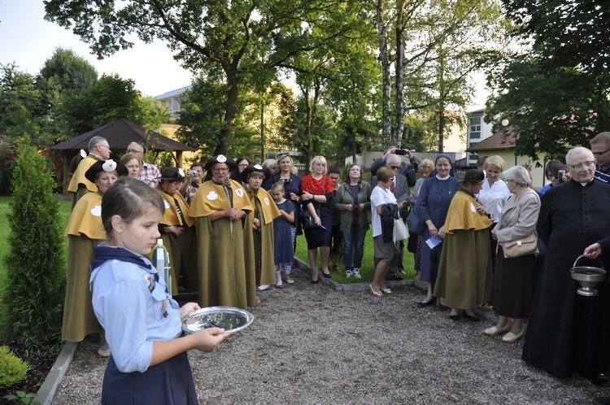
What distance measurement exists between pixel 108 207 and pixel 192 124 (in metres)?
27.0

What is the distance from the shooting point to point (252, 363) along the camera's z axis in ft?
16.3

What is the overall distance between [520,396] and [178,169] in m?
5.06

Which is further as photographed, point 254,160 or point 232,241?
point 254,160

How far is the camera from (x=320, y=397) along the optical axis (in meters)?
4.19

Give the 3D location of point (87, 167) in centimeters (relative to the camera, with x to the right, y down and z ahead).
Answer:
(-252, -41, 527)

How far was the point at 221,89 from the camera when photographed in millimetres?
27047

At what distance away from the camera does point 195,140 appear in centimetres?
2734

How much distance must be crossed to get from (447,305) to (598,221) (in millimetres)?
2500

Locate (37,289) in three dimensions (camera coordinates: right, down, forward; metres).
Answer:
(-3.11, 1.01, 5.28)

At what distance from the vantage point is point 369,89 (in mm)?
24406

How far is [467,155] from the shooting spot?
1747 inches

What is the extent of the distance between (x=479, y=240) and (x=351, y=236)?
253 cm

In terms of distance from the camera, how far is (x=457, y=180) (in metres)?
7.08

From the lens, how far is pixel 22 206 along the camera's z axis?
17.0ft

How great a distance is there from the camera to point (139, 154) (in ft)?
22.0

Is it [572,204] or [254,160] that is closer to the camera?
[572,204]

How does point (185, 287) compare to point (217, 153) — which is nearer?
point (185, 287)

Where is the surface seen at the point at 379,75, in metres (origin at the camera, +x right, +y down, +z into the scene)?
(4.25, -7.27, 26.00)

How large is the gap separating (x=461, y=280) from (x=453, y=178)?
1.61 meters

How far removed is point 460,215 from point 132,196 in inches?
201

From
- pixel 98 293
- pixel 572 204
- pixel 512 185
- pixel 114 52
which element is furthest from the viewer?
pixel 114 52

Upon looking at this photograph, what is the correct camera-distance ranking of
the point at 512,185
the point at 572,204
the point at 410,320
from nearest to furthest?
the point at 572,204, the point at 512,185, the point at 410,320
